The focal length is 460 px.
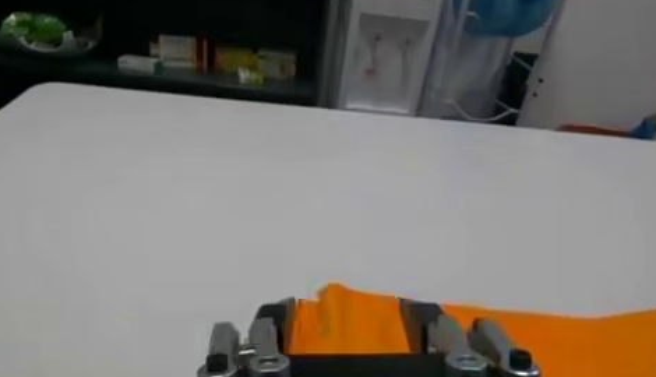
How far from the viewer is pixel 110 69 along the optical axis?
1.636m

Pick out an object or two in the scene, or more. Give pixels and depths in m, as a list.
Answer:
- shirt [607,362]: 0.292 m

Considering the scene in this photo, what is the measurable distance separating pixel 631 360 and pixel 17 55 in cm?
190.6

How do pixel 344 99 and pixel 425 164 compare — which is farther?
pixel 344 99

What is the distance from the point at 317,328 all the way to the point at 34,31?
172.0 cm

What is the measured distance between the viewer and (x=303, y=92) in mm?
1712

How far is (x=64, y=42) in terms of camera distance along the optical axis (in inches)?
61.04

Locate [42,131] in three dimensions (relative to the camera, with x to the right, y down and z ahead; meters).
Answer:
(-0.296, -0.058, 0.476)

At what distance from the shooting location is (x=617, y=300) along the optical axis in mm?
362

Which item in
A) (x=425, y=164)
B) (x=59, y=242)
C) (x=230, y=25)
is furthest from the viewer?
(x=230, y=25)

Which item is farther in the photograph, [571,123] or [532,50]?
[571,123]

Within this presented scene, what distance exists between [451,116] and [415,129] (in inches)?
59.45

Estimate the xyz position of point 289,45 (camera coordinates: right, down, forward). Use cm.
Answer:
(-15.6, -57.9, 188.0)

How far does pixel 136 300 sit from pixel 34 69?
161.6 cm

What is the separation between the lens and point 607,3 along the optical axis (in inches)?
75.69

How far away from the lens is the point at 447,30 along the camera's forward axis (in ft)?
5.517

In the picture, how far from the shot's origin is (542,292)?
14.12 inches

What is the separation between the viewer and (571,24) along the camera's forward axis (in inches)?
76.93
